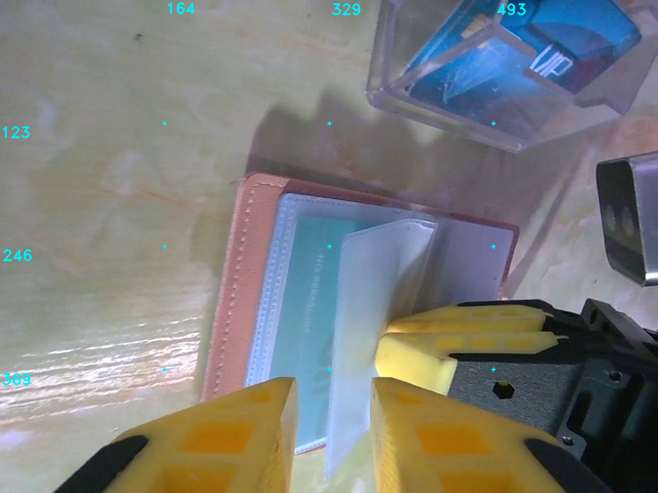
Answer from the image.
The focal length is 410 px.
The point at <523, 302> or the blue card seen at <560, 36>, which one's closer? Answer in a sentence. For the blue card seen at <560, 36> versus the point at <523, 302>, closer to the camera is the blue card seen at <560, 36>.
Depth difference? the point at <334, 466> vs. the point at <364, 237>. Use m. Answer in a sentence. The depth gap between the point at <364, 237> and the farther point at <334, 466> is 0.030 metres.
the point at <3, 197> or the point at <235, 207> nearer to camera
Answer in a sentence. Checking the point at <3, 197> against the point at <235, 207>, the one with less depth is the point at <3, 197>.
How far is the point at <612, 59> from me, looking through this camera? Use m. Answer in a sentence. The point at <612, 59> appears at a camera distance of 0.161 metres.
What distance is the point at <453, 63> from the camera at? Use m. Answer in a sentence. Along the camera's viewing axis, the point at <453, 63> is 0.135 metres out.
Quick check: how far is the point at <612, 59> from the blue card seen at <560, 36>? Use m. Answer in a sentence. In the real scene, the point at <612, 59> and the blue card seen at <560, 36> are separated by 0.037 metres, point to point.
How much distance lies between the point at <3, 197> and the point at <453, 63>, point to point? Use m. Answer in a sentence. The distance of the point at <3, 197> from the point at <453, 63> is about 0.134 metres.
